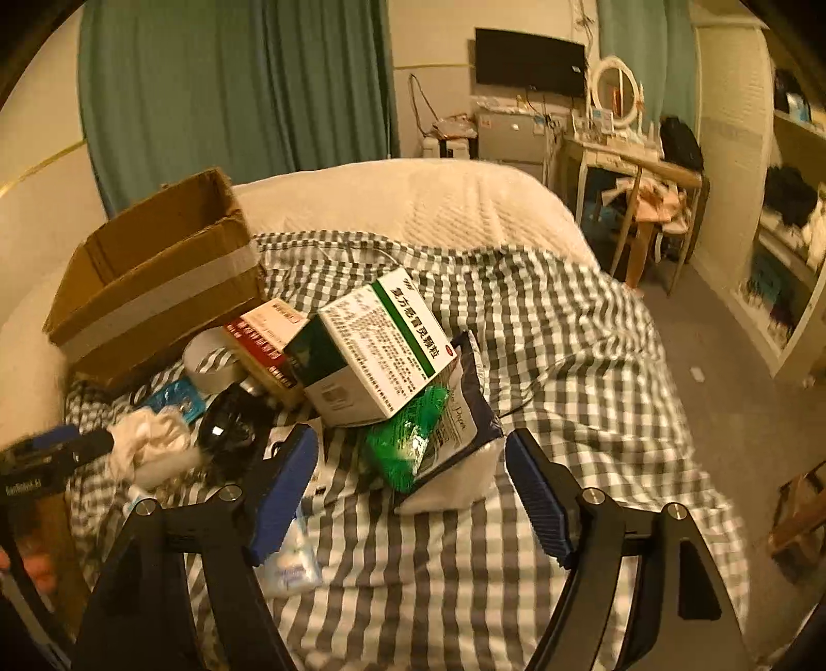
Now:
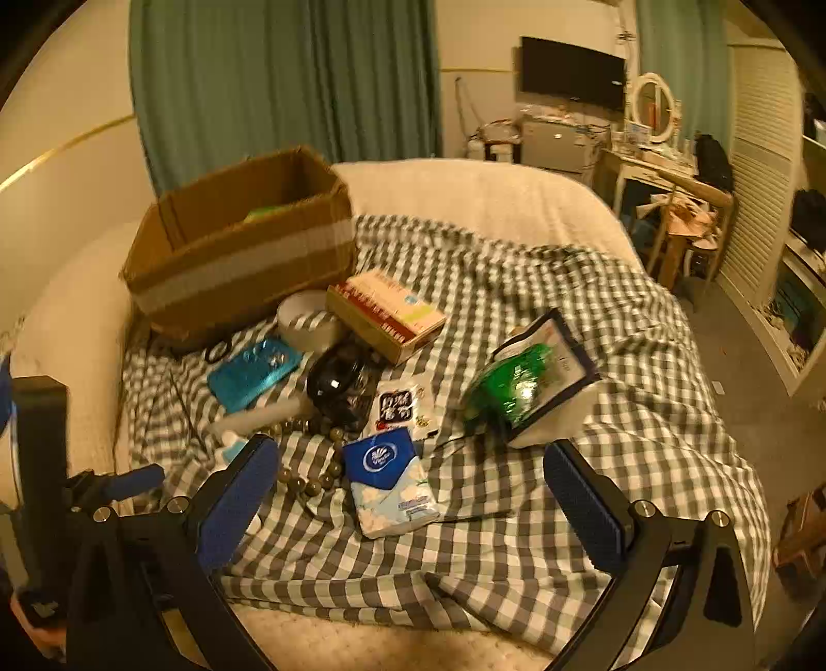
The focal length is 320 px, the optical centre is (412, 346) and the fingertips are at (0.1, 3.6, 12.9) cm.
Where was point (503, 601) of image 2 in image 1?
out of view
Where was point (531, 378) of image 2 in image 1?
[419, 434]
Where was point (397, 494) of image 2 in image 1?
[273, 562]
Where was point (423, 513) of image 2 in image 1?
[300, 582]
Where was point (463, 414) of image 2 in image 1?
[357, 466]
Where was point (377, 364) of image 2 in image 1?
[272, 409]
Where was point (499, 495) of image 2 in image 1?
[387, 566]
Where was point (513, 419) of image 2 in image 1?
[398, 483]
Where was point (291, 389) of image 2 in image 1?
[196, 437]
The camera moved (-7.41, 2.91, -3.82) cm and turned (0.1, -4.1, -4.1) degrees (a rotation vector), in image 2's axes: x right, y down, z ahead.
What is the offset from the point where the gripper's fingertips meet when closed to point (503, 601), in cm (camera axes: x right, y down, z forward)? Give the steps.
Same point in image 1: out of view, so can't triangulate
Depth by eye ≈ 12.7 cm
Right of the camera ≈ 4.9 cm
Down from the camera ≈ 13.9 cm
From the fingertips = (right, down, depth) − fingertips = (4.9, 13.9, 12.7) − (0.1, 3.6, 12.9) = (4.8, 10.3, -0.2) cm
Between the fingers? no
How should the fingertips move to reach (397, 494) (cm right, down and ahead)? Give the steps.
Same point in image 1: (273, 562)
Lens distortion: too large to triangulate
Depth by eye ≈ 19.7 cm
Right of the camera ≈ -1.0 cm
Down from the camera ≈ 10.0 cm
From the fingertips = (right, down, depth) − fingertips = (-1.0, 10.0, 19.7) − (0.1, 3.6, 12.9) = (-1.1, 6.4, 6.8) cm
Between the fingers? no
